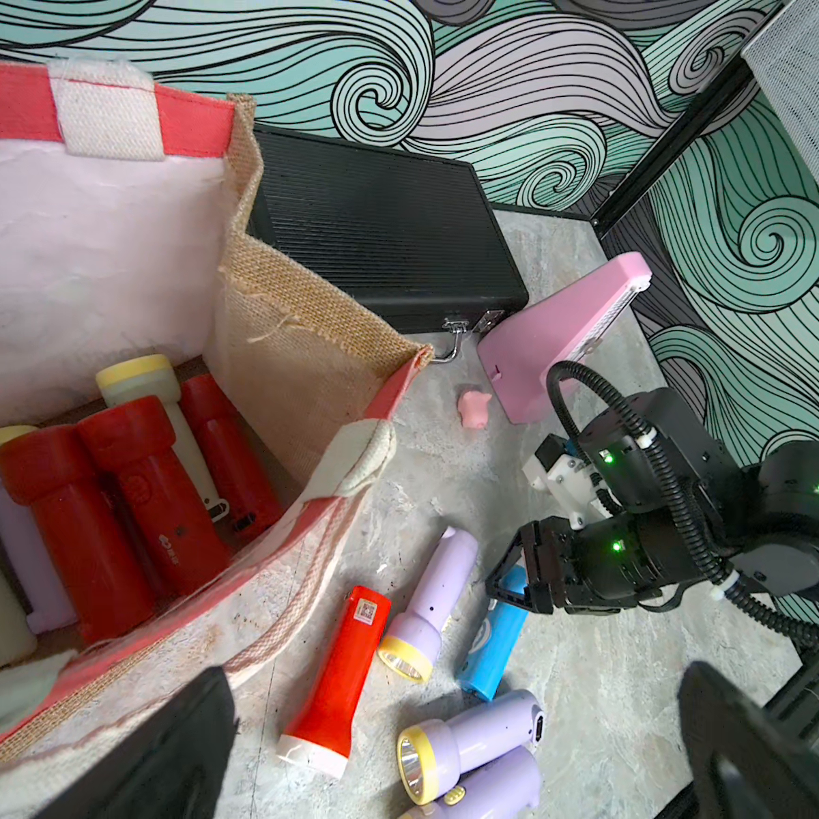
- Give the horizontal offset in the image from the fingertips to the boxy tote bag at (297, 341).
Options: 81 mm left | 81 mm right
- 81 mm left
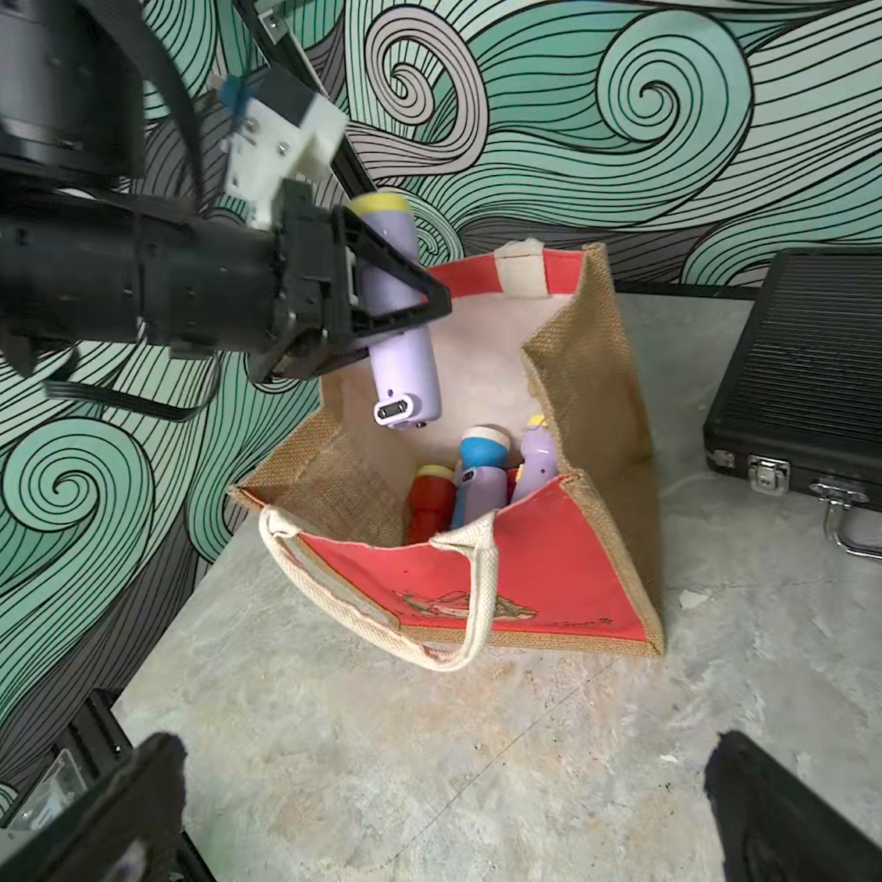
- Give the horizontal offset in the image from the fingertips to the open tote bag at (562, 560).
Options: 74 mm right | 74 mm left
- 74 mm right
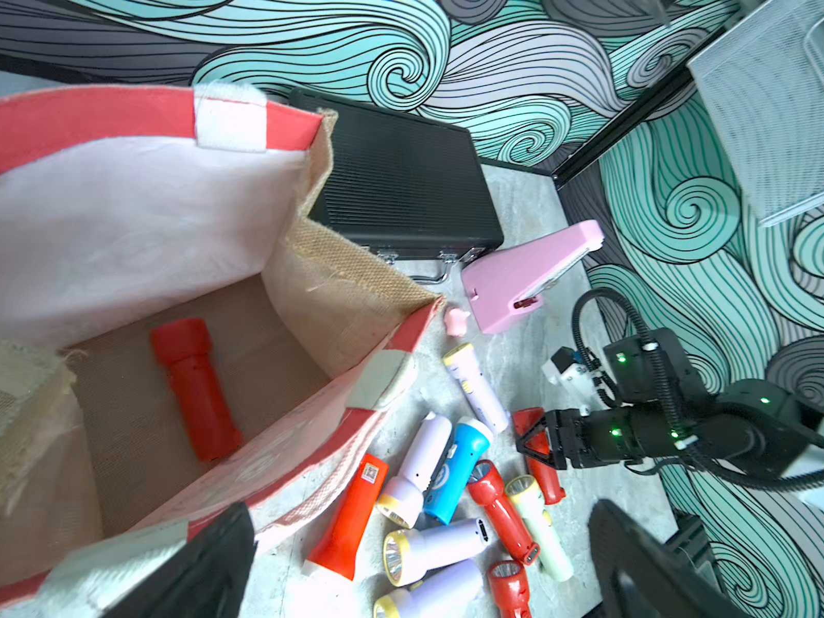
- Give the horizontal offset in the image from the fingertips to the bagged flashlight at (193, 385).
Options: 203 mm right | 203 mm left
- 203 mm left
